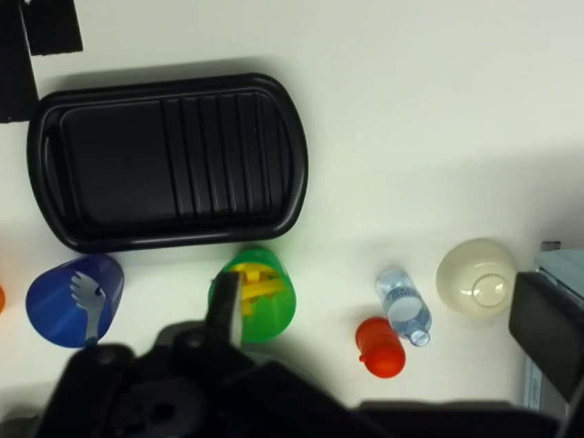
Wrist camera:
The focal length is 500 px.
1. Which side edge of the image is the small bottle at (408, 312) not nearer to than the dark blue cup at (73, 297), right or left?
left
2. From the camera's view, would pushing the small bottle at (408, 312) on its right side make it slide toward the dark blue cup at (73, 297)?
yes
